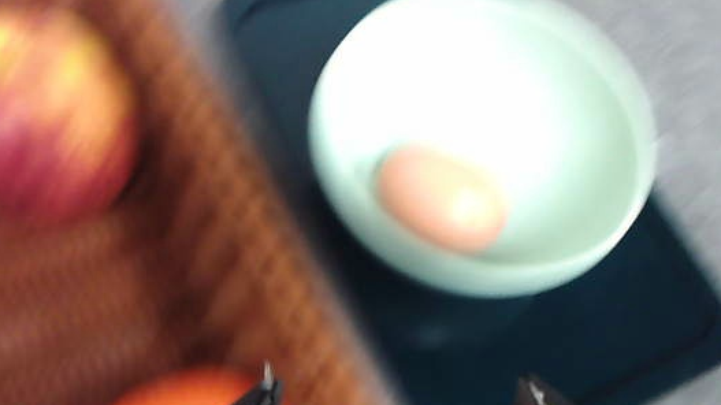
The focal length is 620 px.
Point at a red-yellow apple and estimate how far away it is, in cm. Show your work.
Pixel: (45, 129)
Edges: (42, 221), (46, 10)
Size in the image = sqrt((46 - 42)^2 + (221 - 10)^2) = 211 px
True size: about 7.6 cm
Depth = focal length * true size / size in the image = 620 * 7.6 / 211 = 22.3 cm
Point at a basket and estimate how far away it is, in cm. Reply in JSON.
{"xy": [193, 272], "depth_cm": 25.9}
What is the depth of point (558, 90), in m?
0.295
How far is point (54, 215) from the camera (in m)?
0.235
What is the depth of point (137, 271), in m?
0.260
